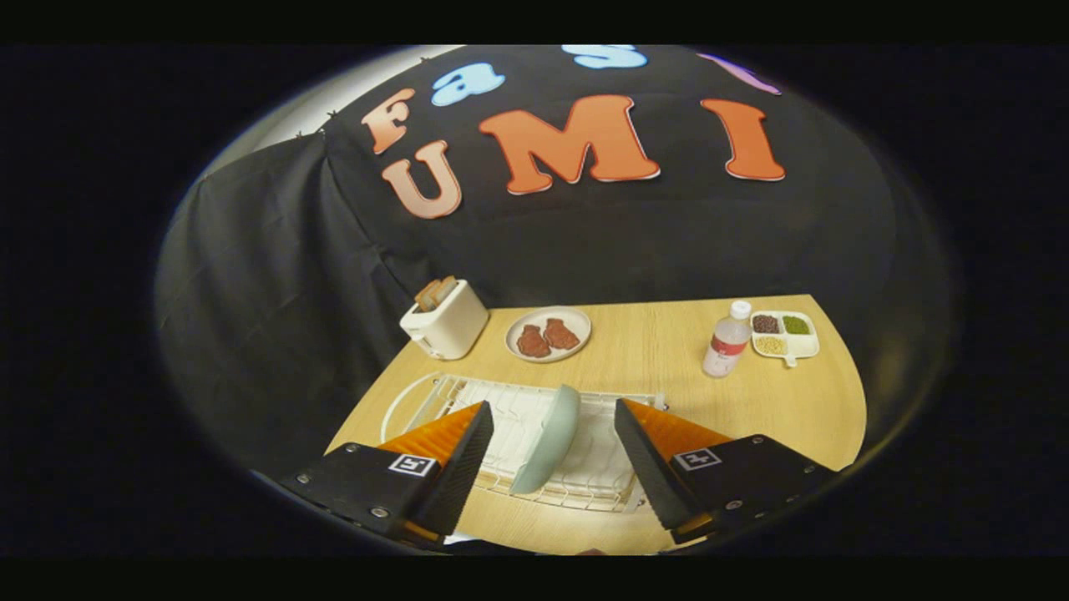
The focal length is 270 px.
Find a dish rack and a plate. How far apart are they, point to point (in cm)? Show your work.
Dish rack: pixel (591, 485), depth ~ 31.8 cm
Plate: pixel (577, 322), depth ~ 62.0 cm
Difference in the image plane ~ 26.2 cm
Depth difference = 62.0 - 31.8 = 30.2 cm
Total distance = sqrt(difference in the image plane**2 + depth difference**2) = sqrt(26.2**2 + 30.2**2) = 40.0 cm
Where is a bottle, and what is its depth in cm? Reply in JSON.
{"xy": [732, 326], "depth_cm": 32.3}
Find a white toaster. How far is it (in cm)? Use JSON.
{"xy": [443, 328], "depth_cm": 59.4}
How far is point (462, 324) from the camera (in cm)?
64.6
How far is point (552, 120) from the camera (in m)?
0.436
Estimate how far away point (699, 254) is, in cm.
53.4
